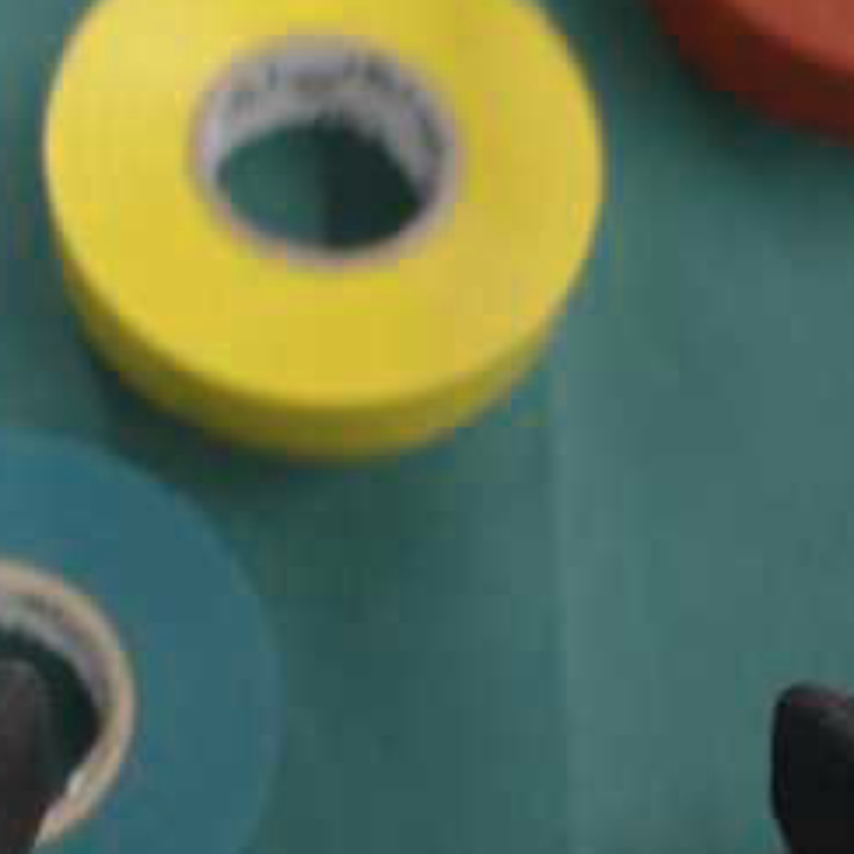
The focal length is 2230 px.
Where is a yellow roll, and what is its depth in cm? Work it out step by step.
Pixel: (295, 19)
Edge pixels: (50, 185), (600, 185)
Span in the image = 600 - 50 = 550 px
Real span ≈ 7.3 cm
Distance = focal length * real span / span in the image = 2230 * 7.3 / 550 = 29.6 cm
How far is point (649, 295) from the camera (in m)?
0.316
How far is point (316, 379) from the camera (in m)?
0.285
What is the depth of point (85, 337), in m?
0.304
